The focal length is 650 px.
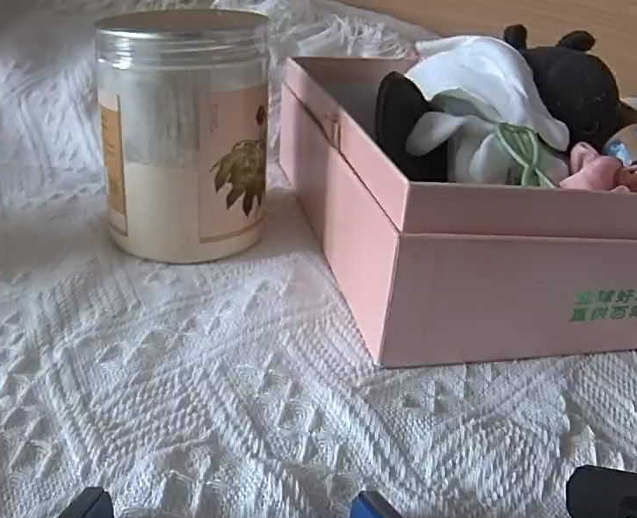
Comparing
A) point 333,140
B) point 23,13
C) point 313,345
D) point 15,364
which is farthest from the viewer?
point 23,13

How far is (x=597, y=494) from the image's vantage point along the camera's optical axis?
15.1 centimetres

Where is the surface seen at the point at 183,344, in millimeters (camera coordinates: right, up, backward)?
(-47, -30, -223)

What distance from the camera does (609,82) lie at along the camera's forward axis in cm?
32.0

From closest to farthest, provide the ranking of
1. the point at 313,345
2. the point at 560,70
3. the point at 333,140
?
1. the point at 313,345
2. the point at 333,140
3. the point at 560,70

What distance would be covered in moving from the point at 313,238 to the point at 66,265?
0.110 m

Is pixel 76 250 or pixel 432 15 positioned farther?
pixel 432 15

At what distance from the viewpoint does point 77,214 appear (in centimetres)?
30.9

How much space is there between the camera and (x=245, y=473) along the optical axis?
0.559 feet

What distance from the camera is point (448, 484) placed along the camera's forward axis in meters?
0.173

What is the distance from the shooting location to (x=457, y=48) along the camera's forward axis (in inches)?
13.46

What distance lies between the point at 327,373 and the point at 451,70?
198mm

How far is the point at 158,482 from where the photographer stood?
163mm

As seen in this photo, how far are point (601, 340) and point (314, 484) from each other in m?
0.134

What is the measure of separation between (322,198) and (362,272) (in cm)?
6.2

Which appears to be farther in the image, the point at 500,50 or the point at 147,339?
the point at 500,50

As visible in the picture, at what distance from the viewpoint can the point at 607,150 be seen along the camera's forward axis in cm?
31.0

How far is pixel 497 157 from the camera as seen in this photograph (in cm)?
26.4

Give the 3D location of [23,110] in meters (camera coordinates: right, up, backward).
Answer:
(-0.190, 0.104, -0.391)

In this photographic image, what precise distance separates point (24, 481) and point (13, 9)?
0.397 meters

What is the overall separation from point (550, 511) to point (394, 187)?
0.351ft

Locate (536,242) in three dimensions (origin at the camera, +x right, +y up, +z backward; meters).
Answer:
(0.072, 0.007, -0.206)

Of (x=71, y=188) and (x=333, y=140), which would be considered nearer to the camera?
(x=333, y=140)
